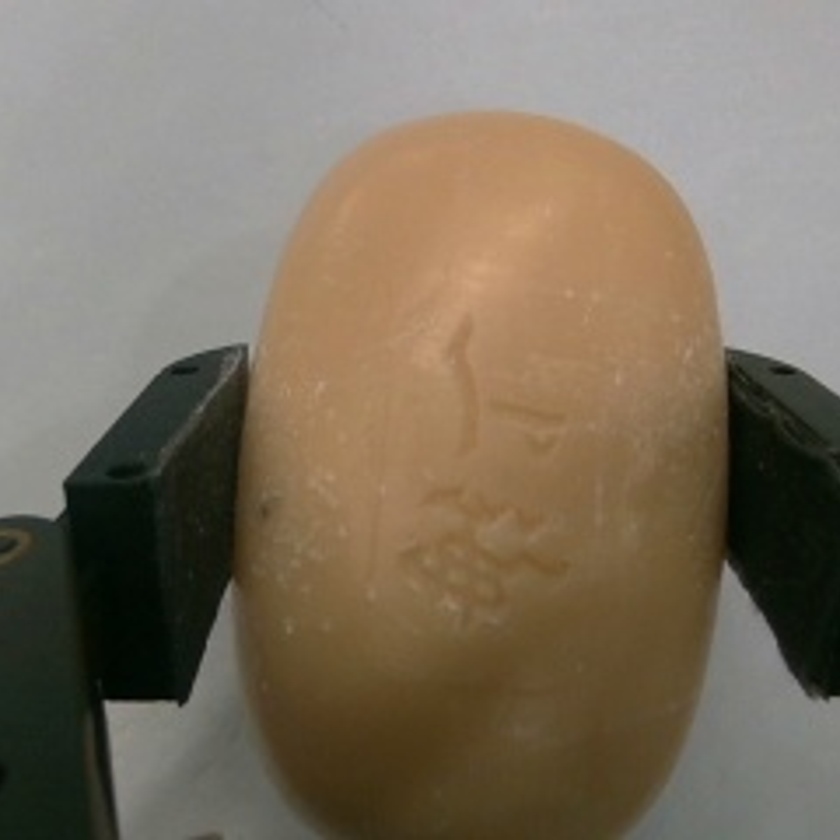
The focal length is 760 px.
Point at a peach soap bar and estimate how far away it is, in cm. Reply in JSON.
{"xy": [481, 505], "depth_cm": 7.5}
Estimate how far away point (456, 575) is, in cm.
7.4
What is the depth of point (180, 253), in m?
0.138
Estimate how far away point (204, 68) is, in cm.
14.5
